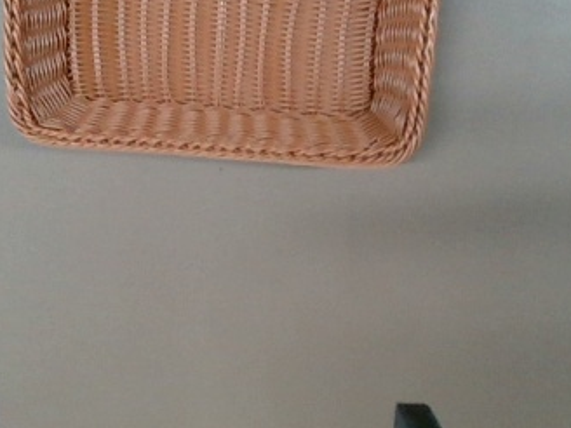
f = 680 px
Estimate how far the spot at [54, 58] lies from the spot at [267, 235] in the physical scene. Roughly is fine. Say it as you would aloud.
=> Twenty-five centimetres
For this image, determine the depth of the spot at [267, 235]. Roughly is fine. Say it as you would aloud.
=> Sixty-four centimetres
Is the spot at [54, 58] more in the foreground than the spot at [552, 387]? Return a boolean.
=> True
